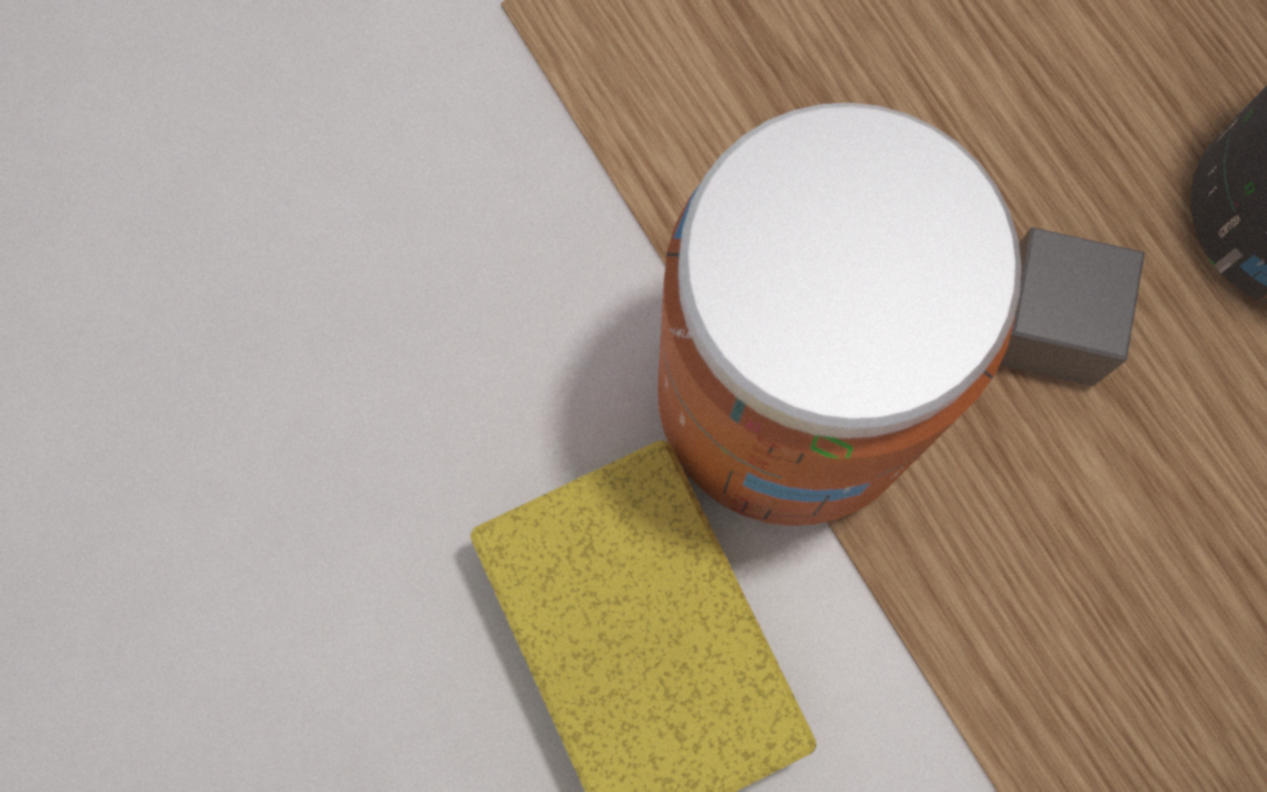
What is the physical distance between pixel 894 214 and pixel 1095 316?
5.08 inches

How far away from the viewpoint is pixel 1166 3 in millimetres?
493

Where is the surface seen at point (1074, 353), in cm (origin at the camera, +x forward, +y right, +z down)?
(43.5, 13.2, -1.3)

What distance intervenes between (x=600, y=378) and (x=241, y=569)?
0.416 feet

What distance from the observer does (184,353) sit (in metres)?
0.469

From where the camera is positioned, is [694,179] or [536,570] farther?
[694,179]

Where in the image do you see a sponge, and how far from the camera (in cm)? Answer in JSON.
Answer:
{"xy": [641, 633], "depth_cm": 42.0}

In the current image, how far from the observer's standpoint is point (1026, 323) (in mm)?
432

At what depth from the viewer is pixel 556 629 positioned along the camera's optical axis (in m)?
0.421

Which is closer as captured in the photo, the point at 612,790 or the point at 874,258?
the point at 874,258

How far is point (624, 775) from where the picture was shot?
1.349 ft

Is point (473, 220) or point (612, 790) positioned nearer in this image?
point (612, 790)

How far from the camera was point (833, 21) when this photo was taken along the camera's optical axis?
49.2 cm

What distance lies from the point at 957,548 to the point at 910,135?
16.2 cm

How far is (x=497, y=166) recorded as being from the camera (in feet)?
1.585

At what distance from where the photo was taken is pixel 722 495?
434mm

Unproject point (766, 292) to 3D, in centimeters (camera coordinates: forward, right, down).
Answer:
(32.6, 3.0, -2.3)

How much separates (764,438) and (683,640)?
10.2 cm
